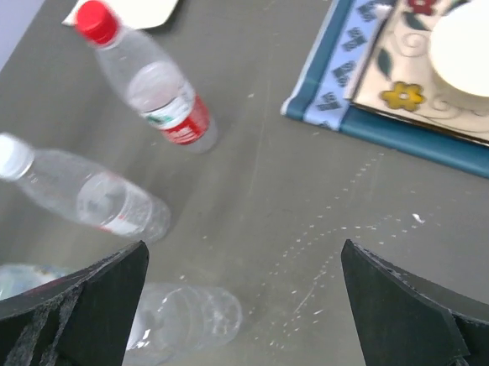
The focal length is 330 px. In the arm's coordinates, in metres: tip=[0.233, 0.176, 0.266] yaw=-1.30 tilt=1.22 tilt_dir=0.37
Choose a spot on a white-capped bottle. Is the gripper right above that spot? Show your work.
White-capped bottle: at (66, 184)
Where the gripper would land: (303, 290)
Offset right in the image ≈ -0.189 m
Offset up in the image ≈ 0.083 m
Image right, in the arm's axes = (cos(yaw), sin(yaw)) = (cos(-1.30), sin(-1.30)) = (0.267, -0.964)
Image up, in the arm's axes = (-sin(yaw), cos(yaw)) = (0.964, 0.267)
Move = offset right * image right + offset up * image up = -0.189 * (0.267, -0.964) + 0.083 * (0.964, 0.267) = (0.030, 0.204) m
Goal = tip + move = (0.233, 0.176) + (0.030, 0.204) = (0.263, 0.380) m
Length of the move = sqrt(0.030^2 + 0.204^2) = 0.206 m
Lined up (within 0.02 m)? 0.206 >= 0.02, so no
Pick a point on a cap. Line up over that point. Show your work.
Cap: at (9, 155)
Where the gripper would land: (303, 290)
Offset right in the image ≈ -0.196 m
Offset up in the image ≈ 0.087 m
Image right, in the arm's axes = (cos(yaw), sin(yaw)) = (cos(-1.30), sin(-1.30)) = (0.267, -0.964)
Image up, in the arm's axes = (-sin(yaw), cos(yaw)) = (0.964, 0.267)
Move = offset right * image right + offset up * image up = -0.196 * (0.267, -0.964) + 0.087 * (0.964, 0.267) = (0.032, 0.212) m
Goal = tip + move = (0.233, 0.176) + (0.032, 0.212) = (0.265, 0.388) m
Length of the move = sqrt(0.032^2 + 0.212^2) = 0.214 m
Lined up already (within 0.02 m)? 0.214 >= 0.02, so no
